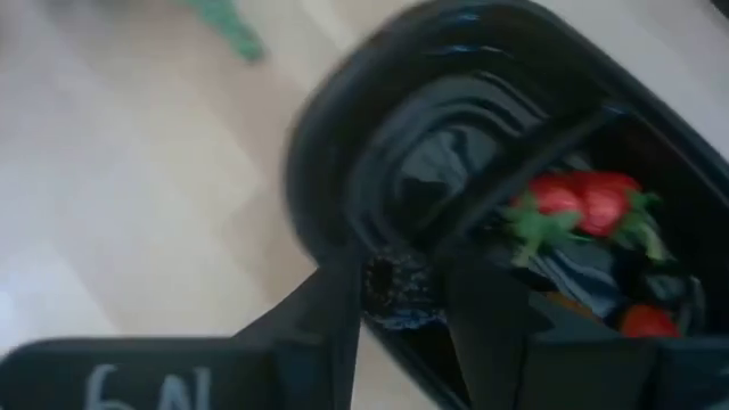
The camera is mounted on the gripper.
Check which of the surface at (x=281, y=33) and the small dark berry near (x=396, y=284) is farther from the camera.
The surface at (x=281, y=33)
